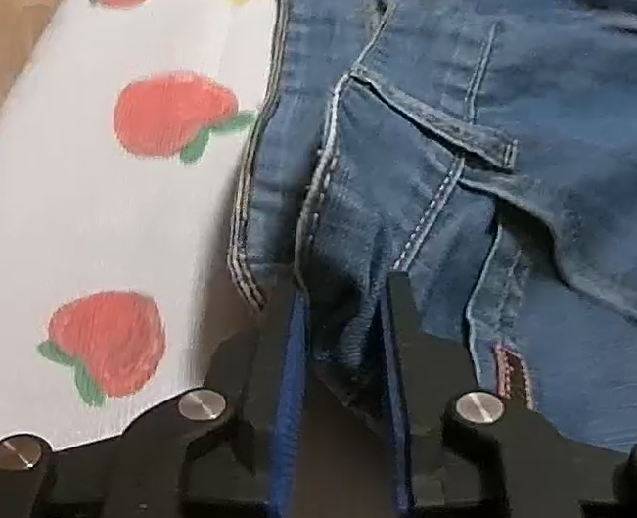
What's the camera depth reading for the faded blue denim pants seen at column 603, row 95?
Answer:
about 21.5cm
Would the white strawberry-print sheet seen at column 45, row 193 be more than 10cm from the camera in this shot?
Answer:
yes
Depth to the spot at column 453, row 35, please.
Answer:
about 22.7cm
How far off is the spot at column 329, row 336 from whoever took this picture?
Answer:
about 12.7cm
Need depth of the spot at column 431, row 356 from the camera.
Answer:
about 9.6cm
